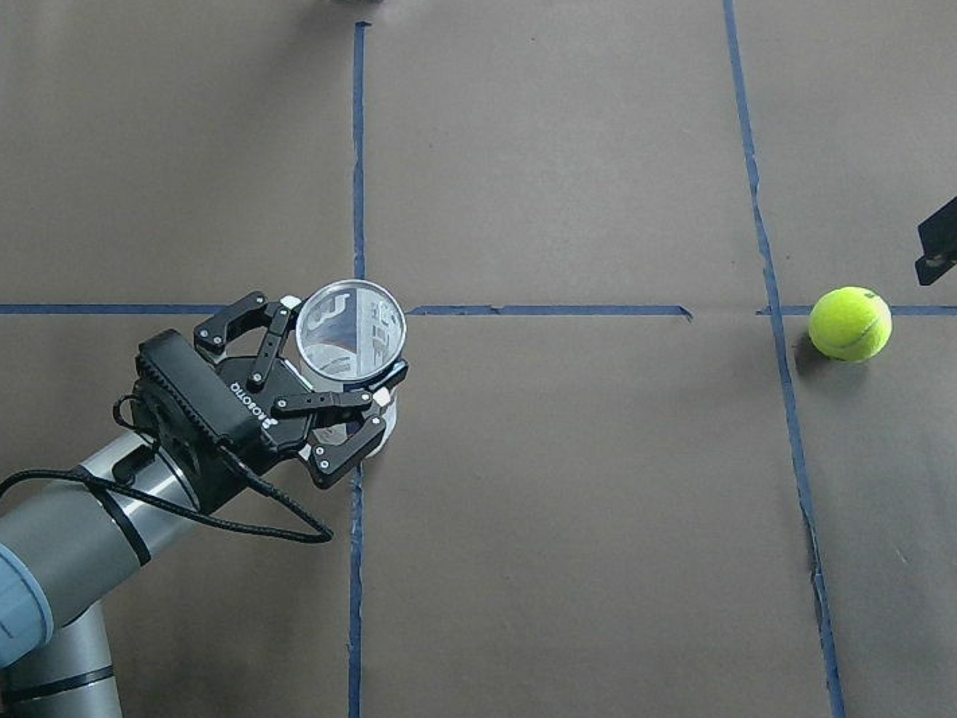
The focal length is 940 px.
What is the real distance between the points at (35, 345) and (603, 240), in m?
0.557
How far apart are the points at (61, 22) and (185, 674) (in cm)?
70.5
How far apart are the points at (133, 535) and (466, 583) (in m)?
0.335
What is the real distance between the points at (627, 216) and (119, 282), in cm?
50.2
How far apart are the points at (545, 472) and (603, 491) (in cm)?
5.3
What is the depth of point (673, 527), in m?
0.825
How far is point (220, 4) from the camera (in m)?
1.028
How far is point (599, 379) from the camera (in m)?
0.874
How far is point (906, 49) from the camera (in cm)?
101.6
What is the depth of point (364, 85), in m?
0.986
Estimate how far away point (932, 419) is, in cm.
86.1
